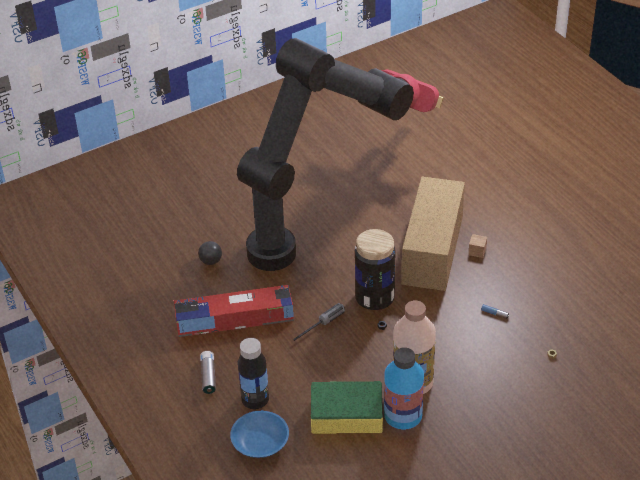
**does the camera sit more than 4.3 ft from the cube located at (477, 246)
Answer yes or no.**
Yes

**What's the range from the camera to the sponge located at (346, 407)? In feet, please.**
Approximately 6.5 ft

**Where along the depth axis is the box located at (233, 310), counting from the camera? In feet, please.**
Approximately 7.0 ft

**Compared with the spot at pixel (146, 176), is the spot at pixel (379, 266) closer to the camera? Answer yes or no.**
Yes

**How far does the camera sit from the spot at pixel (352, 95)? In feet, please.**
Approximately 7.0 ft

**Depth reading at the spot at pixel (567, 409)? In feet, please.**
Approximately 6.6 ft

